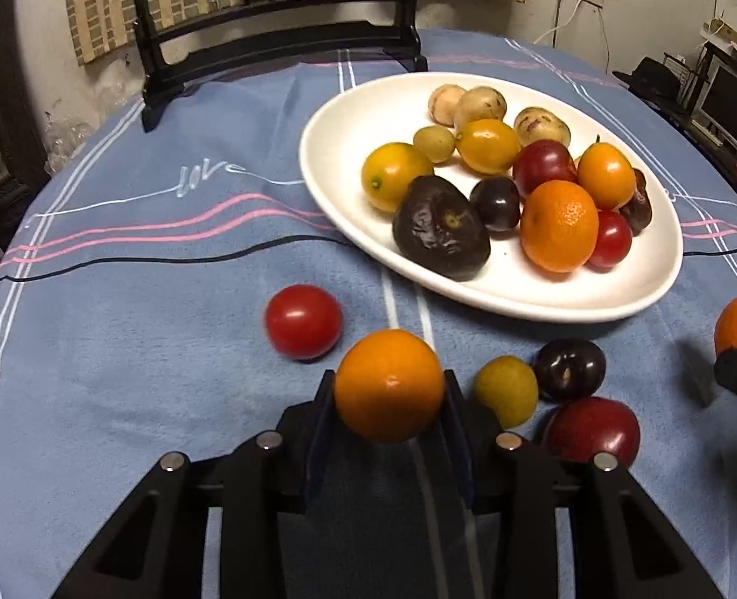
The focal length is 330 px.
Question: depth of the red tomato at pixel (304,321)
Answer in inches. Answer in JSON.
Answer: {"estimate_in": 4.8}

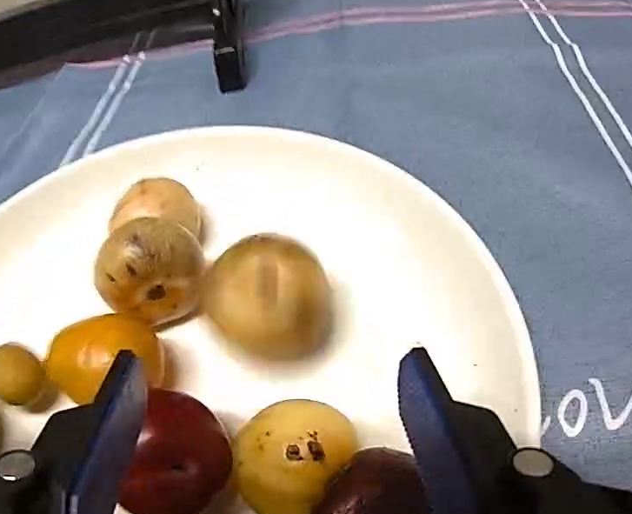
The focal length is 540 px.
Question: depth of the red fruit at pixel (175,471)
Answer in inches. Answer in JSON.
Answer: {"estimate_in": 5.4}

